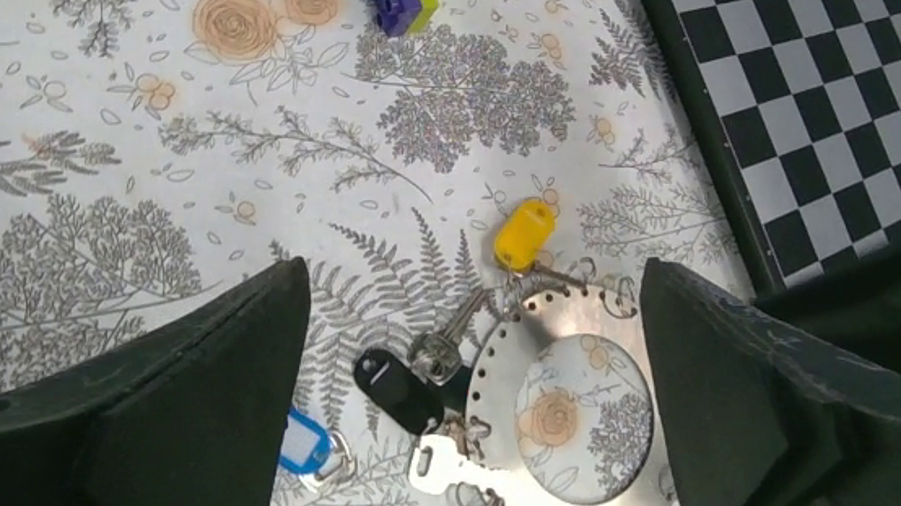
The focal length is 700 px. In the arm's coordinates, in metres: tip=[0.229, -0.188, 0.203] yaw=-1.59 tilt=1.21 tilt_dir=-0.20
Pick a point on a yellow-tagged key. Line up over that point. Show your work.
Yellow-tagged key: pixel (519, 241)
Where the gripper would land: (295, 341)
Gap right in the image ≈ 0.108 m
Gap up in the image ≈ 0.054 m
Image right, in the arm's axes = (cos(yaw), sin(yaw)) = (cos(-1.59), sin(-1.59)) = (-0.019, -1.000)
Image up, in the arm's axes = (-sin(yaw), cos(yaw)) = (1.000, -0.019)
Move = gap right × image right + gap up × image up = 0.108 × (-0.019, -1.000) + 0.054 × (1.000, -0.019) = (0.052, -0.109) m
Goal = tip + move = (0.229, -0.188) + (0.052, -0.109) = (0.281, -0.297) m
Distance to move = √(0.052² + (-0.109)²) = 0.121 m
Lined up before moving (within 0.02 m)? 0.121 ≥ 0.02, so no
